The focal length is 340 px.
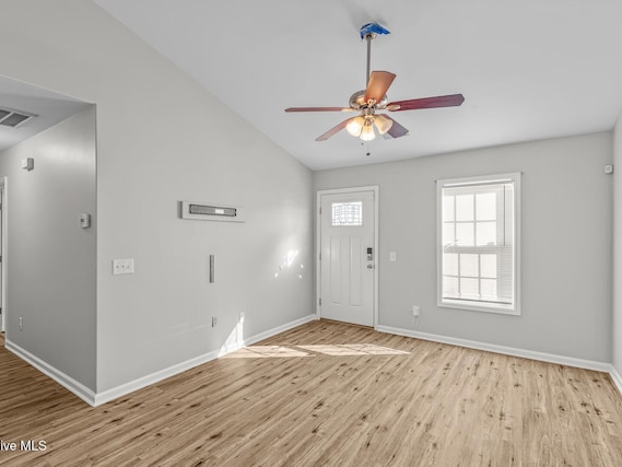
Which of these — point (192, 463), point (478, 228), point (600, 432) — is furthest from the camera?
point (478, 228)

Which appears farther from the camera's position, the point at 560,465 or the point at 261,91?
the point at 261,91

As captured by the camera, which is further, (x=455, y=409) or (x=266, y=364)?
(x=266, y=364)

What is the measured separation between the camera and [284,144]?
4.73 meters

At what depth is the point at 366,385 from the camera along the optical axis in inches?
125

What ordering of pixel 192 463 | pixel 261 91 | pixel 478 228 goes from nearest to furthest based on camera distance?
pixel 192 463, pixel 261 91, pixel 478 228

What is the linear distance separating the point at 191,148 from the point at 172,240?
0.97 m

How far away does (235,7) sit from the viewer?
252 centimetres

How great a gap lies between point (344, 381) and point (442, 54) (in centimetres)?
292

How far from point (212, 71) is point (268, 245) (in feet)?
7.17

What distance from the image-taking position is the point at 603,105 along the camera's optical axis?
10.4 ft

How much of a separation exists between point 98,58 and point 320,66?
1.83 m

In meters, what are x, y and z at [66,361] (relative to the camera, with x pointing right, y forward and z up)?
(-2.20, 2.97, -1.15)

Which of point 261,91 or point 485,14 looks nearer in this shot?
point 485,14

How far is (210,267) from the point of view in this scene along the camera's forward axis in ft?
12.1

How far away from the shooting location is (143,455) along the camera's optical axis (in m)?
2.09

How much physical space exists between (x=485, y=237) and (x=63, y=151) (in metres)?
4.58

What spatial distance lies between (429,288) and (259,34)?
355 centimetres

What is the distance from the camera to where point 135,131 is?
117 inches

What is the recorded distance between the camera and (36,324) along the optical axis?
132 inches

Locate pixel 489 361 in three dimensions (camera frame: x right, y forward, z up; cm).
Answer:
(194, 383, -140)

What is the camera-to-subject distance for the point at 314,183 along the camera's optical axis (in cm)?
557

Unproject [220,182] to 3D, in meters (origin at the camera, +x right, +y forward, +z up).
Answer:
(-1.03, 3.82, 0.58)
